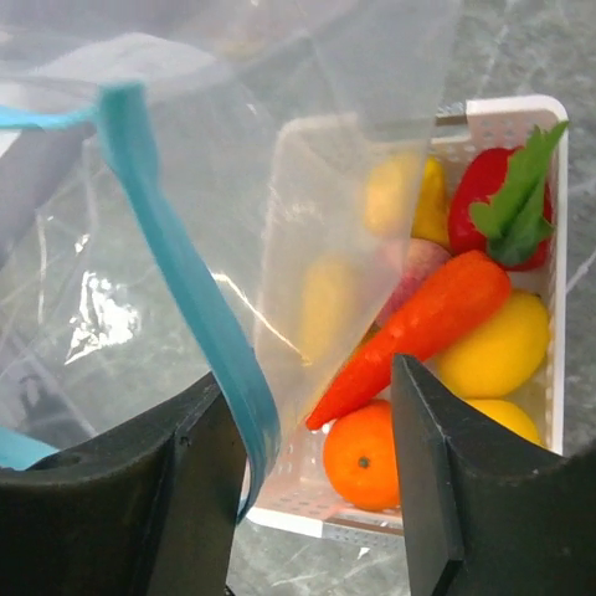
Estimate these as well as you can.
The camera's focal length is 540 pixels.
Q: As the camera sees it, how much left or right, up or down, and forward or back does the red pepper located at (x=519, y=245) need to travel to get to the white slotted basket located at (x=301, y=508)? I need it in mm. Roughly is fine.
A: 138 mm to the left, 179 mm down, 44 mm forward.
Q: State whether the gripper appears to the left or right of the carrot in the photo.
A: Left.
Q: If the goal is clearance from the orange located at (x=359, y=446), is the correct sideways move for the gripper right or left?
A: Left.
